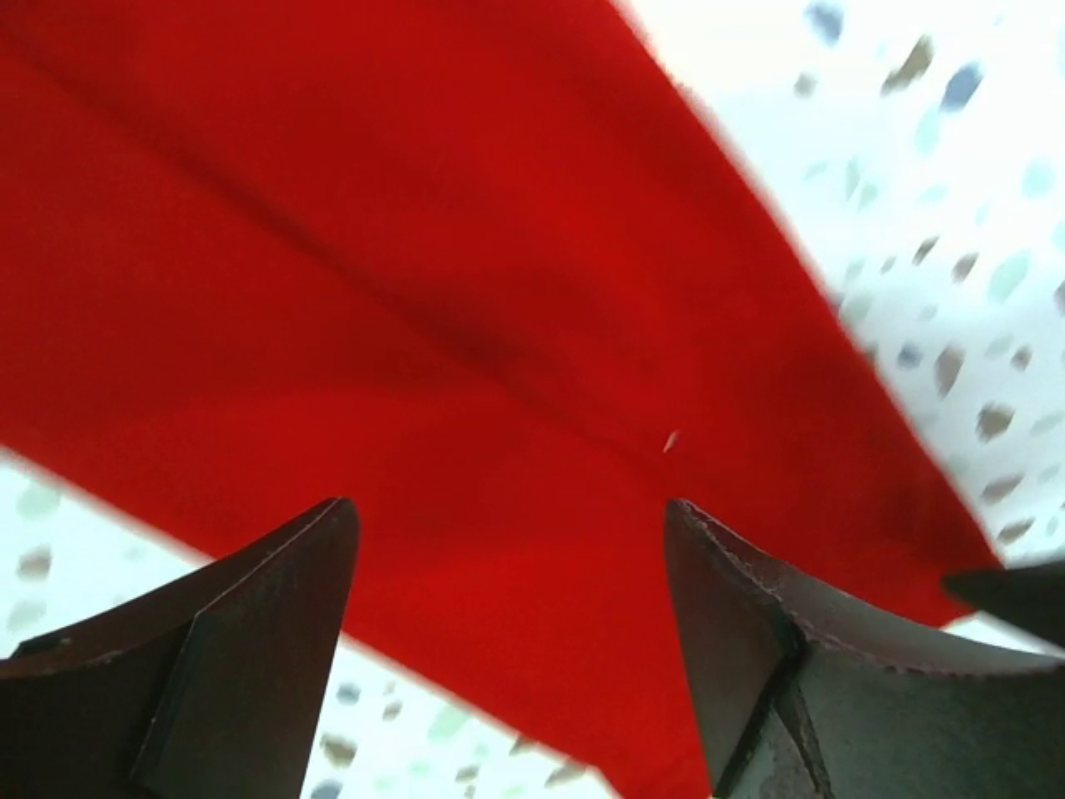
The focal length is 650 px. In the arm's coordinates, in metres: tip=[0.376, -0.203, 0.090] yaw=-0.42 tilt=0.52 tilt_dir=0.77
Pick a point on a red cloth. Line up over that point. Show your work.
Red cloth: at (423, 258)
Where the gripper would land: (470, 402)
Offset right in the image ≈ -0.013 m
Offset up in the image ≈ 0.048 m
Image right, in the arm's axes = (cos(yaw), sin(yaw)) = (cos(-0.42), sin(-0.42)) = (0.913, -0.408)
Image up, in the arm's axes = (-sin(yaw), cos(yaw)) = (0.408, 0.913)
Move = offset right × image right + offset up × image up = -0.013 × (0.913, -0.408) + 0.048 × (0.408, 0.913) = (0.008, 0.049) m
Goal = tip + move = (0.376, -0.203) + (0.008, 0.049) = (0.384, -0.154) m
Length of the move = √(0.008² + 0.049²) = 0.050 m
Lined up before moving (within 0.02 m)? 0.050 ≥ 0.02, so no
